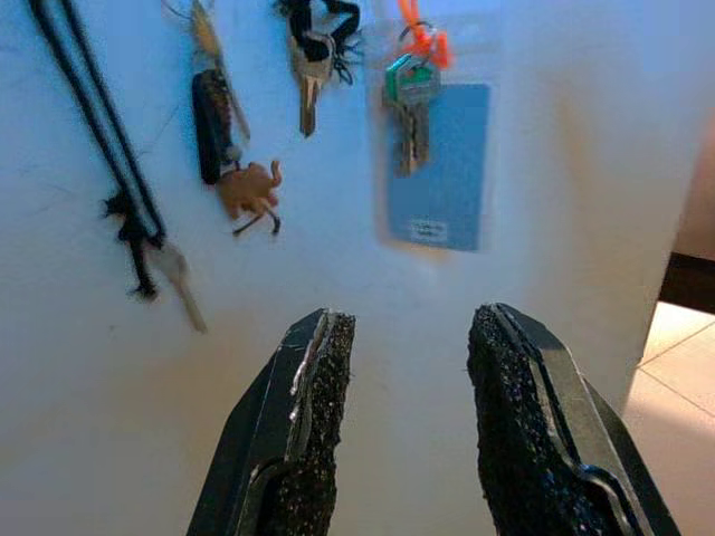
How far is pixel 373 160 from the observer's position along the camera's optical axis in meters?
0.22

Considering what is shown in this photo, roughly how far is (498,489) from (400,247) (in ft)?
0.59

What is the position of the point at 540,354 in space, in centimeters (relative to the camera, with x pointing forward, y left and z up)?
(8.3, -3.3, -1.6)

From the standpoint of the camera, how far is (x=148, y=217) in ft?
0.55

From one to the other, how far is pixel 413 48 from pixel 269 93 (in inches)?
2.94

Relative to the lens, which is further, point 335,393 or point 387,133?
point 387,133

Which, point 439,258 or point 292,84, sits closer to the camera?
point 292,84

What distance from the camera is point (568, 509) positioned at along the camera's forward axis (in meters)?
0.06

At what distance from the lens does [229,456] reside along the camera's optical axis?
0.229ft

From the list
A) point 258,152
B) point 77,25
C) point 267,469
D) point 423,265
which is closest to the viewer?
point 267,469

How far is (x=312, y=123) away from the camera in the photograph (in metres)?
0.20

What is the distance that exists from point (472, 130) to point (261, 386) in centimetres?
17.8

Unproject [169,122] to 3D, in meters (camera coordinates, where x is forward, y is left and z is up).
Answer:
(0.162, 0.068, 0.052)

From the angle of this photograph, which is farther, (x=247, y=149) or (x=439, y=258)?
(x=439, y=258)

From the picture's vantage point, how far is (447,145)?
0.23 metres

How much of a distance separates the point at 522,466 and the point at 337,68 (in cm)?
17.5

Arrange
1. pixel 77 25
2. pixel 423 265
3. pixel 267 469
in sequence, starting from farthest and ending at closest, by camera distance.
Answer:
1. pixel 423 265
2. pixel 77 25
3. pixel 267 469

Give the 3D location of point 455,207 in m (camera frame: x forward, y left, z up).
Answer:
(0.238, -0.049, 0.031)

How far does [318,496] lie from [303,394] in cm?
1.6

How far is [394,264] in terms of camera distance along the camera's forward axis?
0.838 ft

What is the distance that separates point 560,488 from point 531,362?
23 millimetres

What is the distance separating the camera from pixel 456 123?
0.22m

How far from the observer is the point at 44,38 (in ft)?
0.43
